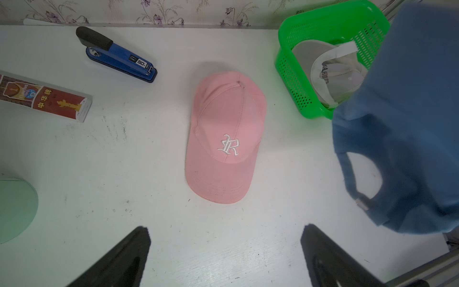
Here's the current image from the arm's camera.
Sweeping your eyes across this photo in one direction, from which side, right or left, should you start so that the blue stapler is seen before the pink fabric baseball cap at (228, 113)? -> left
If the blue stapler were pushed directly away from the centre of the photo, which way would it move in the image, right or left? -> left
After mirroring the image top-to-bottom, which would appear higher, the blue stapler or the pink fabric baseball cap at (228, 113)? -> the pink fabric baseball cap
